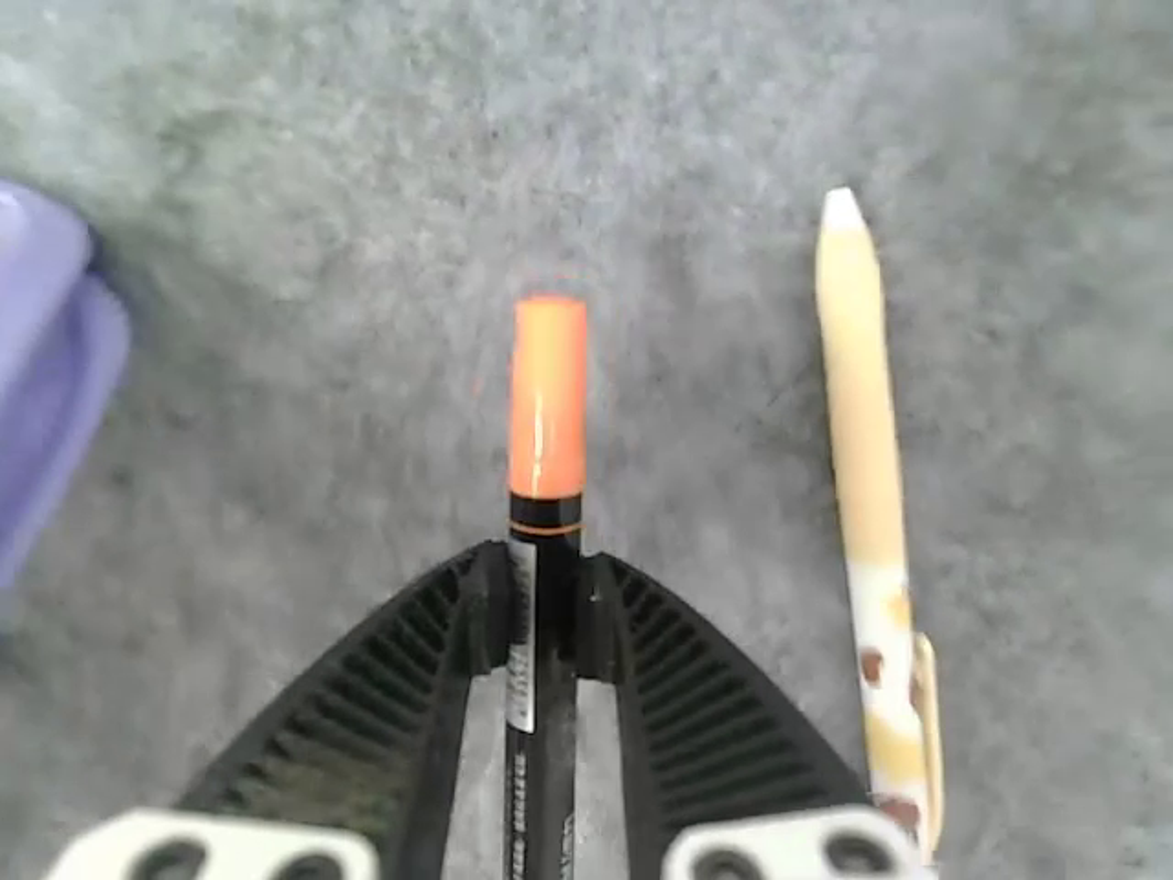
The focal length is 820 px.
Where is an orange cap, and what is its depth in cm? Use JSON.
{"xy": [548, 395], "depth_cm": 11.5}
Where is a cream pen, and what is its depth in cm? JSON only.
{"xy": [867, 477], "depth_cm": 15.0}
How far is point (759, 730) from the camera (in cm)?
9.0
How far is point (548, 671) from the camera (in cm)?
12.5
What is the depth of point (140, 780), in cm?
16.3
